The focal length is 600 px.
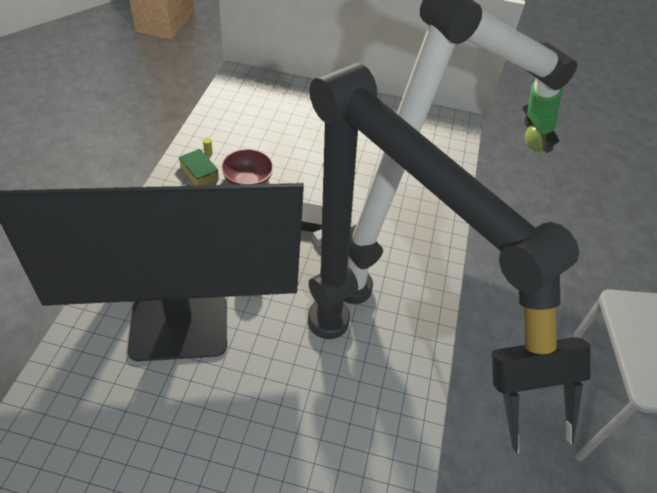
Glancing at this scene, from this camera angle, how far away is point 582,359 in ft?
2.935

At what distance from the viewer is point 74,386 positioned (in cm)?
128.7

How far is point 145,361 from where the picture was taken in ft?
4.387

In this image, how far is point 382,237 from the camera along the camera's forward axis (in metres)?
1.631

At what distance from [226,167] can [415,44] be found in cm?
72.3

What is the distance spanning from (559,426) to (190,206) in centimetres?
173.0

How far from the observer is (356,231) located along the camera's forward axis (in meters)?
1.334

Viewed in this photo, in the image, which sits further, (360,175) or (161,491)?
(360,175)

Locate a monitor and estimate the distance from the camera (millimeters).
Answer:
(159, 255), 1189 millimeters

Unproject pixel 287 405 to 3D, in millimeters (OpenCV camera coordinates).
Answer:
(-90, 343, 1296)

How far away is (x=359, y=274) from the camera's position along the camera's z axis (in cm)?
141.5

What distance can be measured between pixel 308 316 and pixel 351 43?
99.1 cm

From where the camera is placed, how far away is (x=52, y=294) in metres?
1.246

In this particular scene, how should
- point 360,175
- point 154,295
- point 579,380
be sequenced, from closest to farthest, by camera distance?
1. point 579,380
2. point 154,295
3. point 360,175

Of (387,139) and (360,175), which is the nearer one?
(387,139)

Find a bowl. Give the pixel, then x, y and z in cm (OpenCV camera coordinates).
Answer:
[247,167], at (-23.6, -23.1, 175.2)

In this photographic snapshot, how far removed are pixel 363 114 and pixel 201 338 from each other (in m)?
0.697

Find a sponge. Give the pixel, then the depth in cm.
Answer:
(199,168), 169.4 cm

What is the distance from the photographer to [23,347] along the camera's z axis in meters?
2.247

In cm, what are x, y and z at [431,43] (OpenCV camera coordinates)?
(17.6, -34.6, 102.4)
